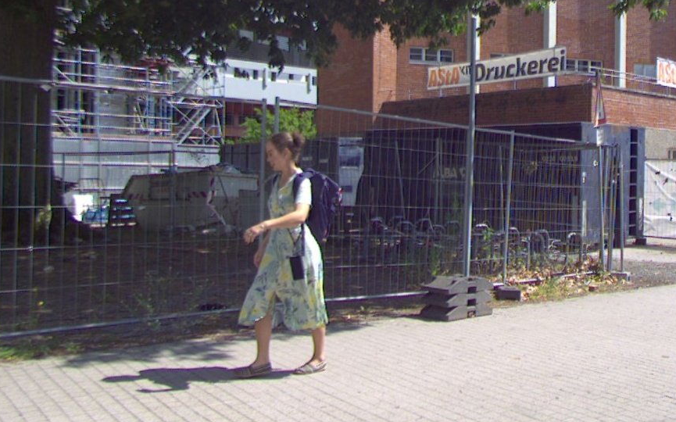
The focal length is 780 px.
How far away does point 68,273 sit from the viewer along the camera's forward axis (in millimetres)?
10687

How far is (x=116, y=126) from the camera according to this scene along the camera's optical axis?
34.4 metres

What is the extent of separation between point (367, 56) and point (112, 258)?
18.1 m

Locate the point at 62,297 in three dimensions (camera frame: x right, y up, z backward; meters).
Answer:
(-2.90, -0.88, -8.92)

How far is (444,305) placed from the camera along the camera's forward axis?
305 inches

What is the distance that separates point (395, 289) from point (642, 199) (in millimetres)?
9707

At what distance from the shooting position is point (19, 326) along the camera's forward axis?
6806mm

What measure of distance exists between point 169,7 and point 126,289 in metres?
4.65

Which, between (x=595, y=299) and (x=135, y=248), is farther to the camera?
(x=135, y=248)

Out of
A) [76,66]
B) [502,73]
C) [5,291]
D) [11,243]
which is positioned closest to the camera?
[5,291]

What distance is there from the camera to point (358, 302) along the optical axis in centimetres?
855

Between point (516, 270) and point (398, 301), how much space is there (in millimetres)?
2256

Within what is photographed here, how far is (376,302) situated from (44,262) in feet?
16.9

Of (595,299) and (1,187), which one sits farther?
(1,187)

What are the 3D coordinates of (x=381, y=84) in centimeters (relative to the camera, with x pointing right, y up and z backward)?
(165, 448, -2839)

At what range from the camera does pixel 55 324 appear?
7295mm

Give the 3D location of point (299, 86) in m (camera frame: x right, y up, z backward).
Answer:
(-2.11, 7.04, -46.18)

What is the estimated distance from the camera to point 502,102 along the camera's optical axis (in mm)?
23758

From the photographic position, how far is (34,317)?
25.4ft

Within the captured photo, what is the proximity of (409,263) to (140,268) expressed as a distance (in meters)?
3.76

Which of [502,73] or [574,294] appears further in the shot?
[502,73]

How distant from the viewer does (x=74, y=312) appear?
7.98 metres

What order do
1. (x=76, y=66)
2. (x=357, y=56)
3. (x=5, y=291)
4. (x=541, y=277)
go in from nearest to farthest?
(x=5, y=291) → (x=541, y=277) → (x=357, y=56) → (x=76, y=66)
